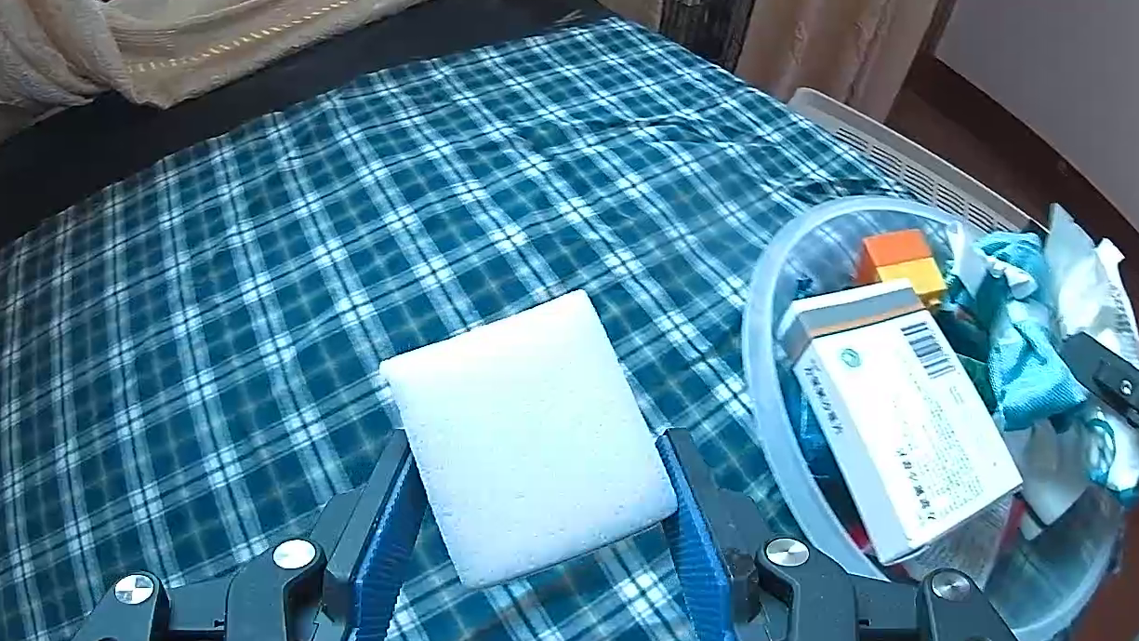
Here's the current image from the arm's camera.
The width across the white sponge works out to 43 millimeters.
A straight line from the white sponge located at <533, 447> to the white carton located at <910, 431> would be 140 millimeters long.
